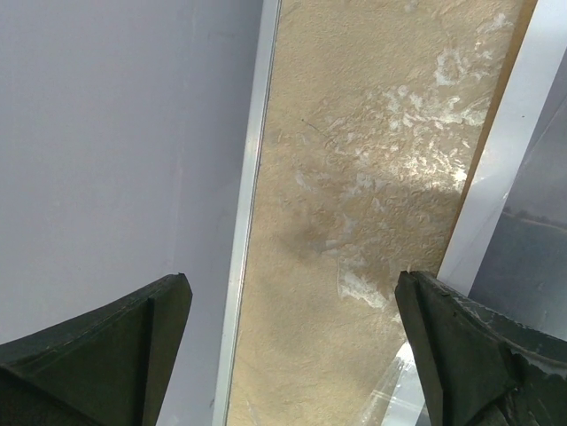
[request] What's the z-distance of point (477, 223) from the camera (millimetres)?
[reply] 132 millimetres
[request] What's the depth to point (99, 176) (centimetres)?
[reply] 16.6 centimetres
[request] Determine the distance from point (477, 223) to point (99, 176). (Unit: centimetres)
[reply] 15.2 centimetres
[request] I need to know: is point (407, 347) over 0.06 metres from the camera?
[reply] yes
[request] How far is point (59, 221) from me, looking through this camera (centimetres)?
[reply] 15.8 centimetres
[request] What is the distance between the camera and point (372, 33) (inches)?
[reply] 5.6 inches
